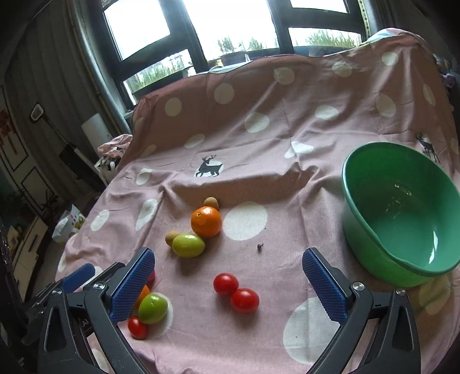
Jaw opening for the small green fruit at pixel <186, 244> in millimetres? Leave out the unit.
32
How long would a straight line from the spotted cloth at pixel <277, 125> to the small green fruit at pixel <186, 244> be in millimetres? Leave out the unit.
355
